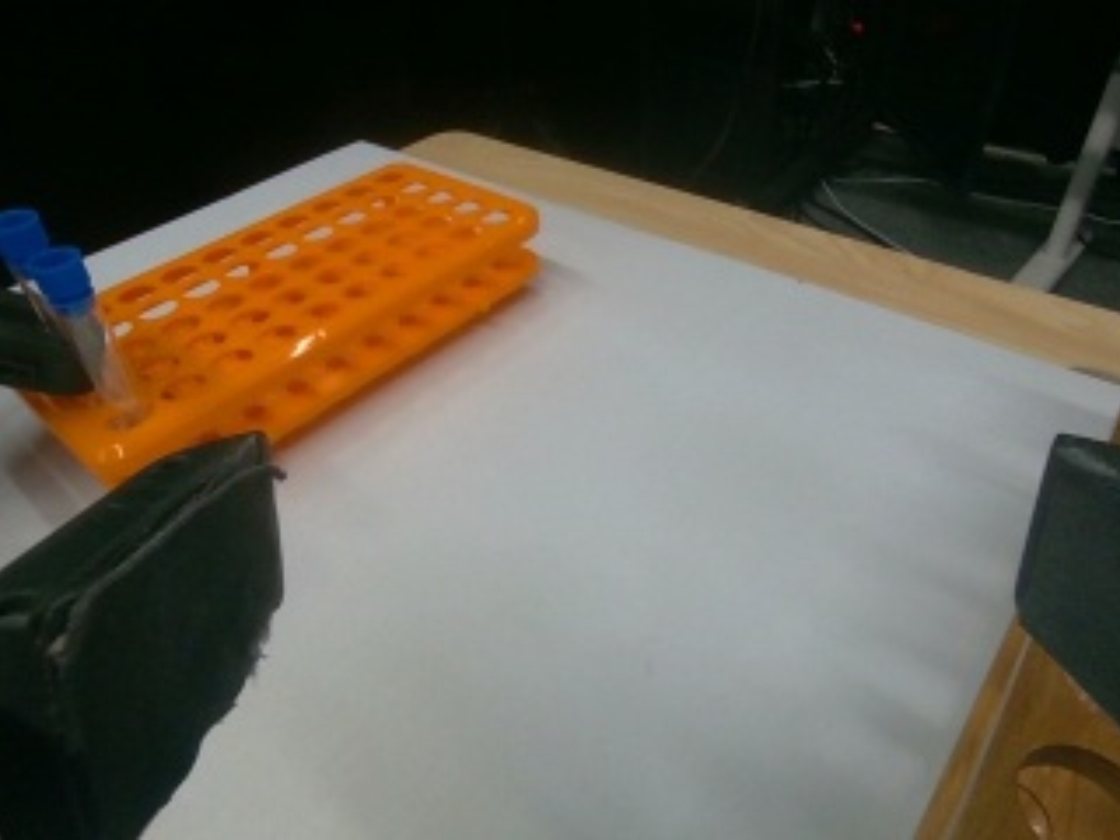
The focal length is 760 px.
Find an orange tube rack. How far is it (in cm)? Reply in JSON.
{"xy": [267, 323], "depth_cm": 33.8}
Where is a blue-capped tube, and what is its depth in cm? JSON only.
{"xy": [57, 267], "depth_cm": 25.1}
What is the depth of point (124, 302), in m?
0.364
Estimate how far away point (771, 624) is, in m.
0.260
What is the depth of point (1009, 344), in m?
0.400
